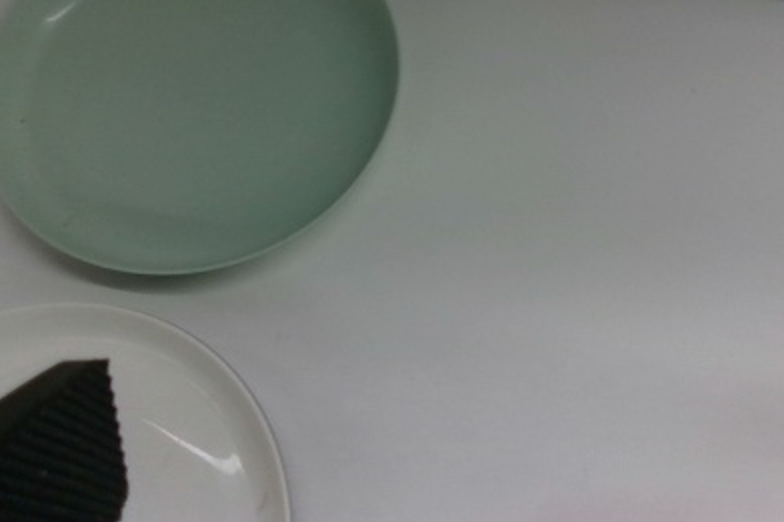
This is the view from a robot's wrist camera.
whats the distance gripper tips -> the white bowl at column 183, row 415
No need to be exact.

~28 cm.

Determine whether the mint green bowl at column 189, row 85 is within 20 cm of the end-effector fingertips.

No.

